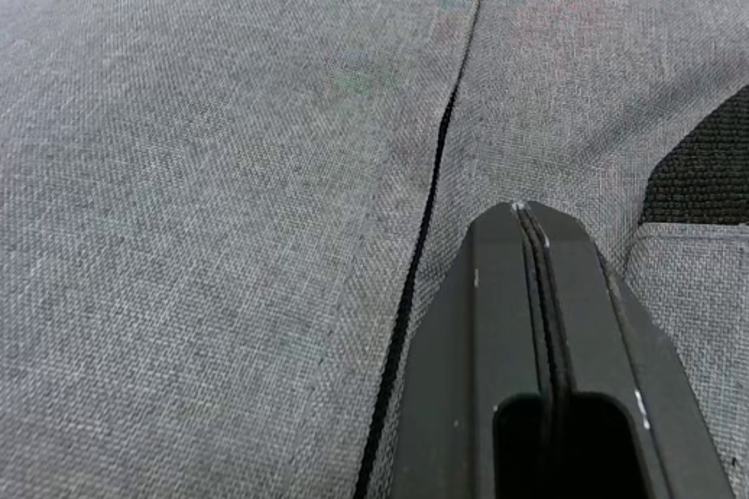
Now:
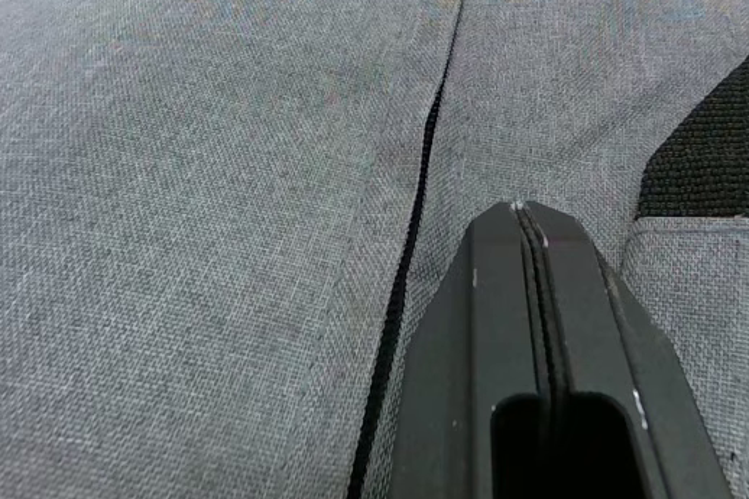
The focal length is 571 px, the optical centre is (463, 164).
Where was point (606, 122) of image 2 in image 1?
[619, 127]
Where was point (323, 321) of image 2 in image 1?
[333, 317]
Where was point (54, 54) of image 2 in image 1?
[71, 43]
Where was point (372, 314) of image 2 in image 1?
[383, 312]
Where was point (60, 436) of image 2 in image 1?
[70, 422]
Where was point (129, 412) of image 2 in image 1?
[140, 401]
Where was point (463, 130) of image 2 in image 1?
[476, 131]
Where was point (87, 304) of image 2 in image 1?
[100, 291]
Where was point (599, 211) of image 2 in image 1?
[608, 218]
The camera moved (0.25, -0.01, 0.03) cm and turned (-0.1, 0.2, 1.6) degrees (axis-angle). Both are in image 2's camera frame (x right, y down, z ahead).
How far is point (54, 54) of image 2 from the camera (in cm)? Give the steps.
Match in image 1: (71, 43)
Lens distortion: too large to triangulate
Estimated depth ≈ 12.9 cm
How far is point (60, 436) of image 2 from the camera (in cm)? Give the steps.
Match in image 1: (70, 422)
Lens distortion: too large to triangulate
Estimated depth ≈ 7.4 cm
